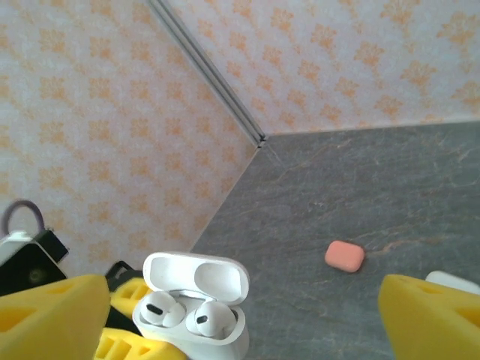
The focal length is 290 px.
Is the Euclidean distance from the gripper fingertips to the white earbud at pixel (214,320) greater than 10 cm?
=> No.
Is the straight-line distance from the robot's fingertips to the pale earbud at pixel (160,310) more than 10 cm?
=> No.
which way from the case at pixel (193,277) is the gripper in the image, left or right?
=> Right.
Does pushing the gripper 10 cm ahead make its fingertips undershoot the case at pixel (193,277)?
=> No.
